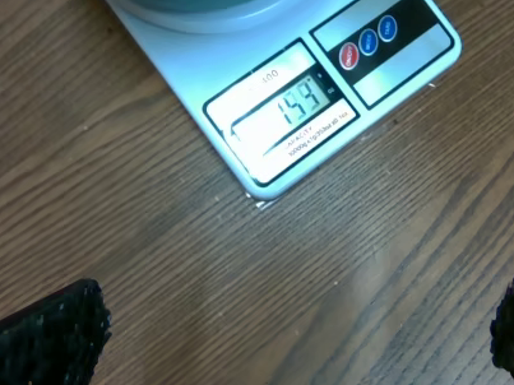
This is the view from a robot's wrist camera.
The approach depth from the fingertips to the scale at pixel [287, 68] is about 15.6 cm.
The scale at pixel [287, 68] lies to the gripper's left.
